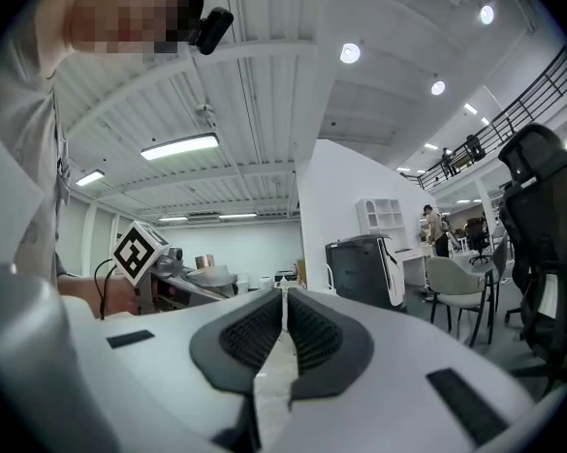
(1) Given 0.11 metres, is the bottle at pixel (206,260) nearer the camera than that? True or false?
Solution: False.
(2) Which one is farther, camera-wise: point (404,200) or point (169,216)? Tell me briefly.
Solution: Point (169,216), I'd say.
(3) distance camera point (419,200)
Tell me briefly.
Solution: About 2.93 metres from the camera.
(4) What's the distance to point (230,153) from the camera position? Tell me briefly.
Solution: It's 1.98 metres away.
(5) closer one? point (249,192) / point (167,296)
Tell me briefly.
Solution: That would be point (167,296).
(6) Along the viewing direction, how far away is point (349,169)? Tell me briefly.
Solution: Looks like 3.05 metres.
